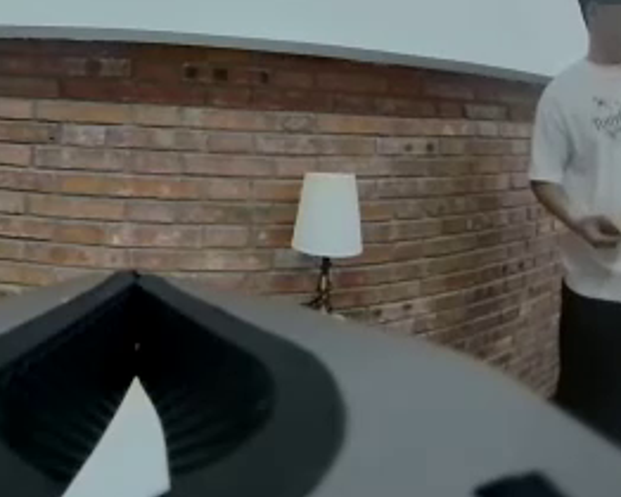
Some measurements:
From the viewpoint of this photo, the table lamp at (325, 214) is 0.821 m away.
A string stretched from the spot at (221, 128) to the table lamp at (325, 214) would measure 0.314 m.
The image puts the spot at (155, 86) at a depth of 0.724 m.
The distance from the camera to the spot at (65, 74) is 0.615 m.
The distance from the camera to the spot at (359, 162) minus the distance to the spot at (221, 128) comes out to 0.198 m.
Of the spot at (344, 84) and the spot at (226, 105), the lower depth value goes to the spot at (226, 105).
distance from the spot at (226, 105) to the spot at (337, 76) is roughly 0.331 m
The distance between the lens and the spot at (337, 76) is 0.942 m.
